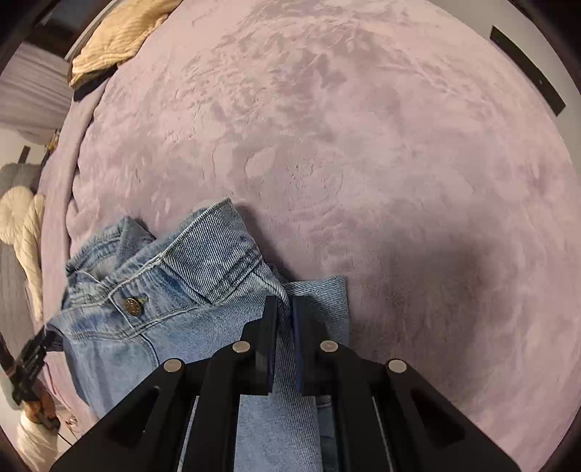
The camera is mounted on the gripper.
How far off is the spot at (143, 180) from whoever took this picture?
19.1cm.
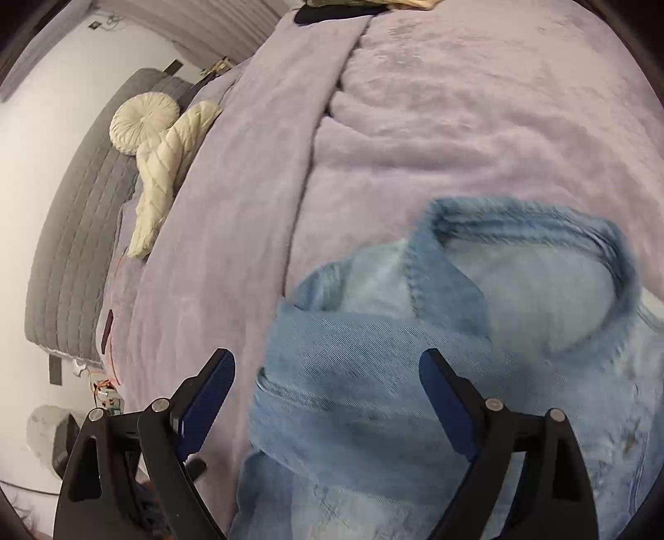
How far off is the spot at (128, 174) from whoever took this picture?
85.5cm.
